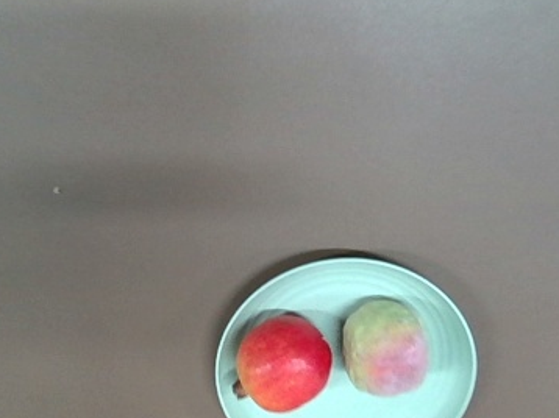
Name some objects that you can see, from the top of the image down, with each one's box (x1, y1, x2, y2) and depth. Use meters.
- green pink mango: [342, 298, 429, 396], 0.462 m
- red pomegranate: [233, 314, 333, 412], 0.463 m

